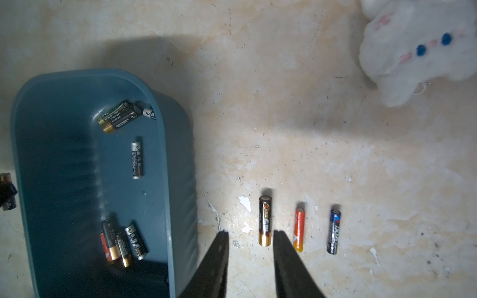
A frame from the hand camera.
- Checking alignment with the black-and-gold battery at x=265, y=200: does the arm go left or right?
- Right.
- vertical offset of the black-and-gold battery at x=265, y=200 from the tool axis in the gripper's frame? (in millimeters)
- Down by 39 mm.
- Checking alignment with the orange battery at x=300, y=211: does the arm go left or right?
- Right.
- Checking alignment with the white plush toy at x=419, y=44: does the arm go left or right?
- Right.
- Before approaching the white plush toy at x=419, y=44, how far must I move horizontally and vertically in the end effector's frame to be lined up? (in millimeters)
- Right by 122 mm, up by 96 mm.
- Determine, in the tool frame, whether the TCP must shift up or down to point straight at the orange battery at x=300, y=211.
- Down.
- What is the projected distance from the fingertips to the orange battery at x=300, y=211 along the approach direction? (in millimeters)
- 67 mm.
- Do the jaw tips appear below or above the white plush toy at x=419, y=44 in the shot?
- Below.
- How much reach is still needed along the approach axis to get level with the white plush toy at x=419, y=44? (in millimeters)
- 77 mm.
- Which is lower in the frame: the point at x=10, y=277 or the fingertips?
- The point at x=10, y=277.
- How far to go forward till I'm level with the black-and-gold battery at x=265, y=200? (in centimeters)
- 7.3 cm.
